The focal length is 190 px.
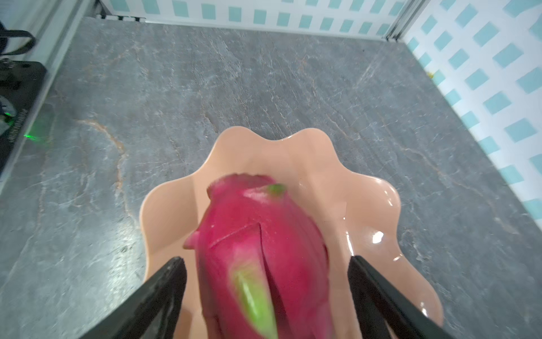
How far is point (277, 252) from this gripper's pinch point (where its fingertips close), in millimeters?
10

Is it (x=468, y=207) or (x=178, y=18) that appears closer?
(x=468, y=207)

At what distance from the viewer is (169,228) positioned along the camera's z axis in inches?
6.50

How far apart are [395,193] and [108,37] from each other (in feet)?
1.579

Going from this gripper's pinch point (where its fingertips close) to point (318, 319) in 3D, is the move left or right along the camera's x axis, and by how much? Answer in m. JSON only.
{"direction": "right", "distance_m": 0.028}

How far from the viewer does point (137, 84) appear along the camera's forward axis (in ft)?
0.957

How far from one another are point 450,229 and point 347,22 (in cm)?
50.2

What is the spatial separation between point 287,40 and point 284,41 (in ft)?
0.033

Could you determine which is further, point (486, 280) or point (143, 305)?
point (486, 280)

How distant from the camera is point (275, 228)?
4.17 inches

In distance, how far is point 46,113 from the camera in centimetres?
24.5

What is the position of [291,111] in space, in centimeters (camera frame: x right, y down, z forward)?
(4.1, -7.8, 31.9)

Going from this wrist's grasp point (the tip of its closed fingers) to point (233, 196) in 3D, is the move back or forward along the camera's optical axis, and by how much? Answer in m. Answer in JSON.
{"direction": "forward", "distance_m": 0.024}

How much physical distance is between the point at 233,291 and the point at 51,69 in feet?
1.308

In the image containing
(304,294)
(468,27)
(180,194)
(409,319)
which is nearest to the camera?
(409,319)

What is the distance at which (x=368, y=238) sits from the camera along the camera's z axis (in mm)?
204

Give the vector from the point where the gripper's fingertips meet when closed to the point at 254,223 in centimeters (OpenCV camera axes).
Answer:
(-0.6, -1.8, 1.2)

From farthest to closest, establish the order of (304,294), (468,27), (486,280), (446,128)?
(468,27), (446,128), (486,280), (304,294)

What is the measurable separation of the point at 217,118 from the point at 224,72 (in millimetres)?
97

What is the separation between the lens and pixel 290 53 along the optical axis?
1.285 ft

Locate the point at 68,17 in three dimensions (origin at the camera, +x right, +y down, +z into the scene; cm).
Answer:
(-34.6, -23.5, 33.0)

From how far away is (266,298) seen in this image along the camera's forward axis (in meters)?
0.088

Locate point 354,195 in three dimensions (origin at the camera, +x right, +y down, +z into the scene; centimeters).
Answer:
(9.9, 3.5, 21.5)

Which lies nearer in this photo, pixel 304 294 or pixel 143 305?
pixel 143 305

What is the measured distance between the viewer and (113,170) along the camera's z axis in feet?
0.750

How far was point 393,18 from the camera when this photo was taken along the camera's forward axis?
51.8 centimetres

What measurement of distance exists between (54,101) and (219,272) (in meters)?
0.332
